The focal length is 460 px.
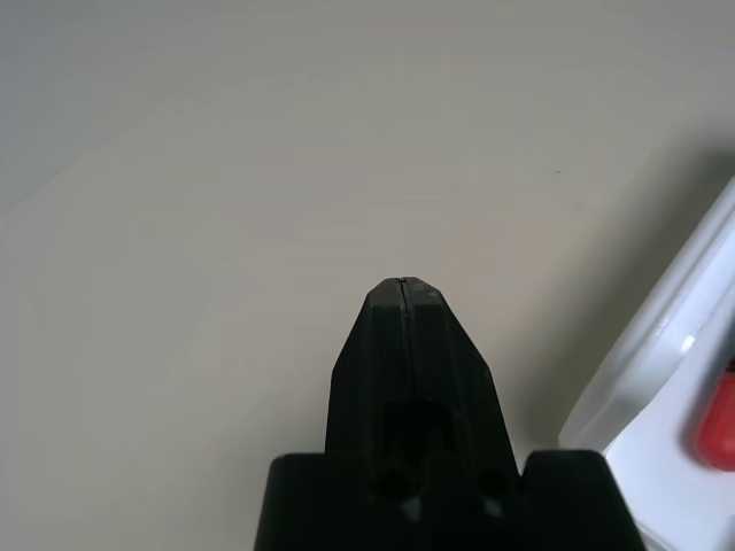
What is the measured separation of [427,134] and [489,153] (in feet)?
0.134

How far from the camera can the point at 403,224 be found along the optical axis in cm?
24.2

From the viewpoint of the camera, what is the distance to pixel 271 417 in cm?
19.4

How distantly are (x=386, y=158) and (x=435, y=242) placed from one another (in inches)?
2.79

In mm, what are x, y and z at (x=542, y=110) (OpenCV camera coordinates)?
(108, -100, 275)

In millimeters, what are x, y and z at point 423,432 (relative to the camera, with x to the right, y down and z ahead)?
(9, 25, 71)

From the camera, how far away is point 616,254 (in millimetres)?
211

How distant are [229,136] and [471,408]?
28.6 centimetres

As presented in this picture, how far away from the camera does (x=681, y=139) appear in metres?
0.246

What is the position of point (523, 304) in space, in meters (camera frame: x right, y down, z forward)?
(0.071, 0.014, 0.205)

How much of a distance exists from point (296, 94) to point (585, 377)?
0.860 ft

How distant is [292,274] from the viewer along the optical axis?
0.235 meters

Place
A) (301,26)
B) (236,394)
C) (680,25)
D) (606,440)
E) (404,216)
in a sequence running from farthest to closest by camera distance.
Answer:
(301,26), (680,25), (404,216), (236,394), (606,440)

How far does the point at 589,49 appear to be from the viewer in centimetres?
30.1

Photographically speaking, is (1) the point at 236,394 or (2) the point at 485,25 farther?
(2) the point at 485,25

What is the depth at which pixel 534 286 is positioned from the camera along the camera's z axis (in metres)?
0.209

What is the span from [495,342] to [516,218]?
0.236 feet

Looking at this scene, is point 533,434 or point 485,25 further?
point 485,25

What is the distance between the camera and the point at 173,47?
15.56 inches

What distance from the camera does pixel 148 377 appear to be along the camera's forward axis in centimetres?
21.5

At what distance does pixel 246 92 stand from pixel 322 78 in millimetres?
58

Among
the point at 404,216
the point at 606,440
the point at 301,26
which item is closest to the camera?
the point at 606,440
